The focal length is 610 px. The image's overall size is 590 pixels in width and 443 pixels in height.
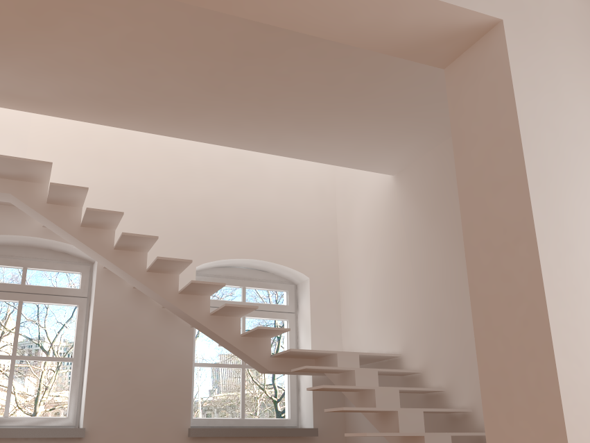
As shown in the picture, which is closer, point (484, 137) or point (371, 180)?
point (484, 137)

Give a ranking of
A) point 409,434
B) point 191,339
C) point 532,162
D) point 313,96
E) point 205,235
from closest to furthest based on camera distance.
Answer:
point 532,162
point 409,434
point 313,96
point 191,339
point 205,235

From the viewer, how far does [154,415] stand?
571 centimetres

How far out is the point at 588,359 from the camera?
2.80 m

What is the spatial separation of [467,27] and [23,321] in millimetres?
6297

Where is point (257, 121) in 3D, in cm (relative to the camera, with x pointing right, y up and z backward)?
(-31, 83, -512)

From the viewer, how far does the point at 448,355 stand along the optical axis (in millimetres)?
5110

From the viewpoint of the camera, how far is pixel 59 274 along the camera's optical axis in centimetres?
777

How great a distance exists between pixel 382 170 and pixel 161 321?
264 cm

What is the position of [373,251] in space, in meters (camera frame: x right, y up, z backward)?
(0.81, -0.31, -6.41)

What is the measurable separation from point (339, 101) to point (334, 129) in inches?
18.4

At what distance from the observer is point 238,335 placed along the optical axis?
5.60 m

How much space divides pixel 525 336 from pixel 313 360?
3.16 m

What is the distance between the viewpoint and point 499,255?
312cm

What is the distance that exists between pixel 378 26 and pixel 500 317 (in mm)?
1645

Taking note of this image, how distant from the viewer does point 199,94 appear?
4.69 m

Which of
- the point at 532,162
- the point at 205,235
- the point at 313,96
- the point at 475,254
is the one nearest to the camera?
the point at 532,162

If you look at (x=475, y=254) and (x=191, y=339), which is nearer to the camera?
(x=475, y=254)

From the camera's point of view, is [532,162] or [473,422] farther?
[473,422]

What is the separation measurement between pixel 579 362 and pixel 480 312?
54 cm

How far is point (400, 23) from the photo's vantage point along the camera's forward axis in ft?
10.9

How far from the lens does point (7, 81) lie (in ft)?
14.6

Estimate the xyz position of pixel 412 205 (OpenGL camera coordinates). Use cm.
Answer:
(111, 15, -587)
